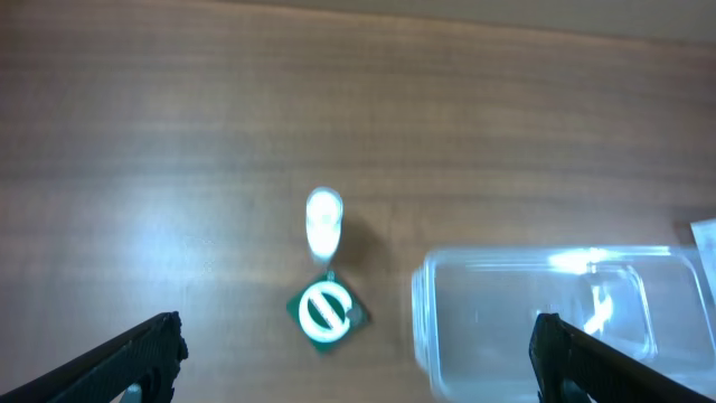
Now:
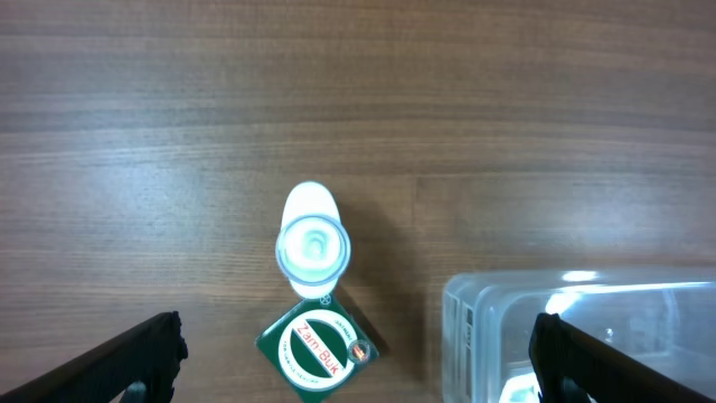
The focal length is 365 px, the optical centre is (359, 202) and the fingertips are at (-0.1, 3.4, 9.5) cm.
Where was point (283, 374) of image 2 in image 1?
[301, 327]
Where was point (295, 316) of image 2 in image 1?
[311, 285]
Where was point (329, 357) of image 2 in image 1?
[333, 316]
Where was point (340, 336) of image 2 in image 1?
[341, 302]
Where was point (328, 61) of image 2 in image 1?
[329, 135]
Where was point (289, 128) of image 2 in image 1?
[304, 174]
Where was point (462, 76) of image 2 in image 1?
[420, 142]
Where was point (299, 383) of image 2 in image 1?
[312, 334]
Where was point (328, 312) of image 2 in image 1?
[333, 284]
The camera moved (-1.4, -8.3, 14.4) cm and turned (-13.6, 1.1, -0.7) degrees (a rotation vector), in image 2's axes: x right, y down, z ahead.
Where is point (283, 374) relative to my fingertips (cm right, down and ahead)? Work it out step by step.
Same point in image 1: (301, 327)
Lens distortion: small
With the camera's turn undone = (301, 327) rotated by (13.6, -1.1, 0.7) degrees = (296, 235)
Shift in y = 235 - 374 = -139 px
Pixels from centre = 235 - 202 = 33 px
Depth = (focal length · move down - pixels from centre · move ahead) / shift = (365 · (-8.3) - 33 · 14.4) / (-139) = (-3029.5 - 475.2) / (-139) = -3504.7 / (-139) = 25.2 cm
Right of the camera = (x - centre x) · depth / focal length = (283 - 359) · 25.2 / 365 = -5.2 cm
Down from the camera = (y - centre y) · depth / focal length = (374 - 202) · 25.2 / 365 = 11.9 cm
From the fingertips = (right, down, depth) - fingertips = (-5.2, 11.9, 25.2) - (-0.1, 3.4, 9.5) = (-5.1, 8.5, 15.7) cm
If I closed now, would that point be between the fingertips? no
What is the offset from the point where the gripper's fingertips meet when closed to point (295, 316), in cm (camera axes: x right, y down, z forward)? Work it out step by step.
Same point in image 1: (311, 285)
Lens distortion: small
With the camera's turn undone = (311, 285) rotated by (13.6, -1.1, 0.7) degrees = (305, 196)
Shift in y = 196 - 316 = -120 px
Pixels from centre = 196 - 202 = -6 px
Depth = (focal length · move down - pixels from centre · move ahead) / shift = (365 · (-8.3) - (-6) · 14.4) / (-120) = (-3029.5 - (-86.4)) / (-120) = -2943.1 / (-120) = 24.5 cm
Right of the camera = (x - centre x) · depth / focal length = (295 - 359) · 24.5 / 365 = -4.3 cm
Down from the camera = (y - centre y) · depth / focal length = (316 - 202) · 24.5 / 365 = 7.7 cm
From the fingertips = (right, down, depth) - fingertips = (-4.3, 7.7, 24.5) - (-0.1, 3.4, 9.5) = (-4.2, 4.3, 15.0) cm
If I closed now, would that point be between the fingertips? no
